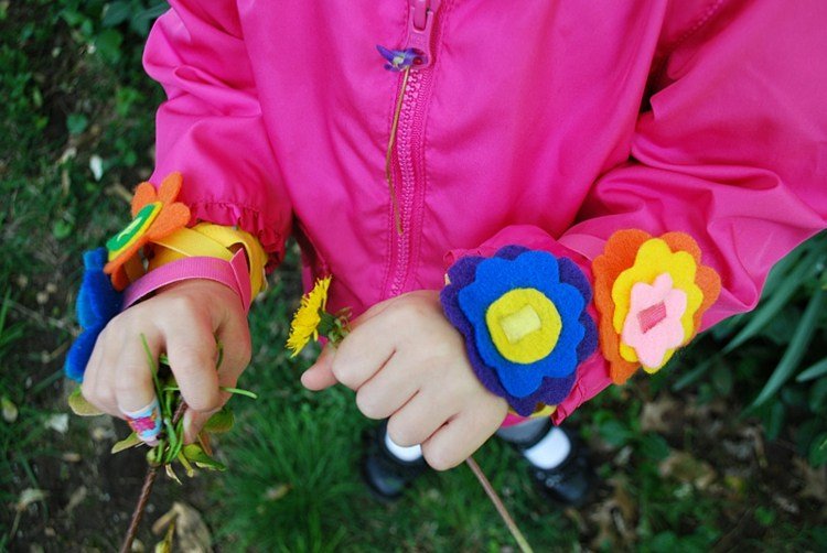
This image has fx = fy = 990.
**Question:** Need depth of the black shoe at [565, 474] from the camera.
A: 28.4 inches B: 11.7 inches C: 7.5 inches D: 18.3 inches
**Answer:** A

**Question:** Need depth of the orange felt flower at [630, 267] from the camera.
A: 10.7 inches B: 7.1 inches C: 16.2 inches
**Answer:** C

**Question:** Next, the distance between the orange felt flower at [630, 267] and the black shoe at [565, 474].
A: 29.1 inches B: 62.1 inches C: 13.6 inches
**Answer:** C

**Question:** Which sits further from the lens, the point at [784, 129] or the point at [286, 182]?
A: the point at [784, 129] B: the point at [286, 182]
**Answer:** B

**Question:** what's the real distance the point at [470, 213] to the point at [286, 182]
A: 7.4 inches B: 14.2 inches C: 3.8 inches D: 2.0 inches
**Answer:** C

